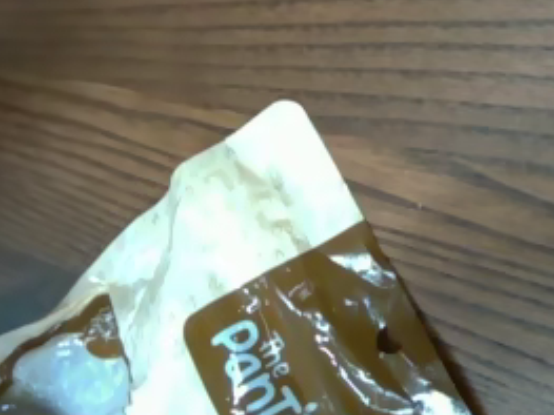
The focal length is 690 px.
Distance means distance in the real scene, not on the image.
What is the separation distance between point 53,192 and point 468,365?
0.171 m

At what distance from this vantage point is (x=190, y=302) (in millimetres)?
224

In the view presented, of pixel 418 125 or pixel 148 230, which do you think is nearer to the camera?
pixel 418 125

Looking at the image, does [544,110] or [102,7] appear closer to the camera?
[544,110]

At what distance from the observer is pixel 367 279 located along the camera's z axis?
0.198 m

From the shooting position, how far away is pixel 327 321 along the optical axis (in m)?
0.203

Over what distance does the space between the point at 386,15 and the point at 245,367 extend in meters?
0.113

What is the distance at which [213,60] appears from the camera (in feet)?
0.720

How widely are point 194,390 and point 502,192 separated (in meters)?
0.117

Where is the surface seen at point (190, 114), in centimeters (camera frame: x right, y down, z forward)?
(-2.7, -3.0, 22.9)

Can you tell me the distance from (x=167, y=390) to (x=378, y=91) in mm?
120

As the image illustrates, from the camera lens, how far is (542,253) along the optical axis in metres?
0.168

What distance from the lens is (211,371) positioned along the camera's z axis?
22.0 cm

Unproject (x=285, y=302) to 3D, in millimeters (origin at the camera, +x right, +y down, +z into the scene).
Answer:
(3, 29, 208)

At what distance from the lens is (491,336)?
179mm

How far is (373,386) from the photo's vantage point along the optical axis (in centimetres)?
19.7

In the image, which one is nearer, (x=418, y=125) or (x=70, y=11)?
(x=418, y=125)

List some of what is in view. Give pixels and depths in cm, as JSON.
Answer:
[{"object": "brown label", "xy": [308, 399], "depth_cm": 20.5}]
